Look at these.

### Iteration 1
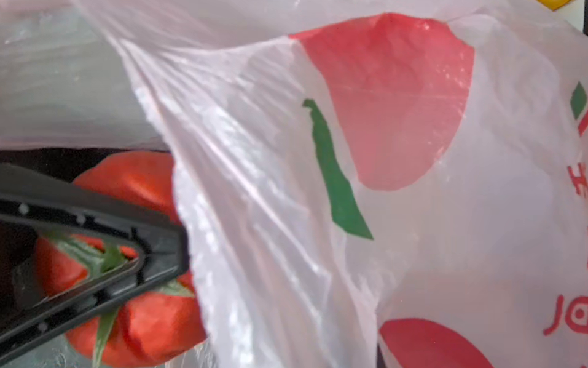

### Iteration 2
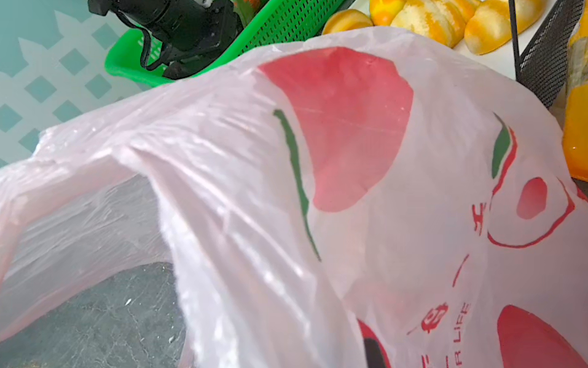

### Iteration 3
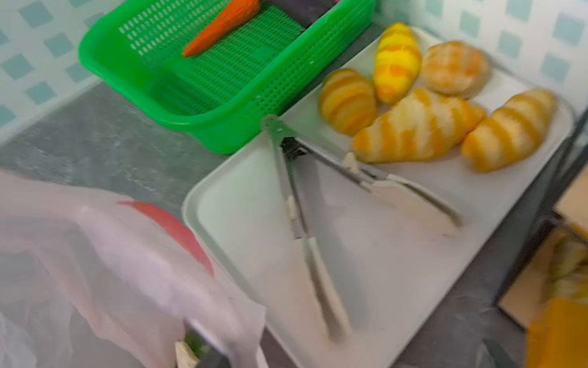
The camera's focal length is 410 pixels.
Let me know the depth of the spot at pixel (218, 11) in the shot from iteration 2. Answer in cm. 49.4
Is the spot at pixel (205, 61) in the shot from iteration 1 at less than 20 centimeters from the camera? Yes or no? yes
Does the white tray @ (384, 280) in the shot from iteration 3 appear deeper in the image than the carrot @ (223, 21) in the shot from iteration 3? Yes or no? no
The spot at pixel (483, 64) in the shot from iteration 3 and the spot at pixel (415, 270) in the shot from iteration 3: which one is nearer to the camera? spot at pixel (415, 270) in the shot from iteration 3
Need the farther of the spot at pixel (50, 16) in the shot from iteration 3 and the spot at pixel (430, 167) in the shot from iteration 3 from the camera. spot at pixel (50, 16) in the shot from iteration 3
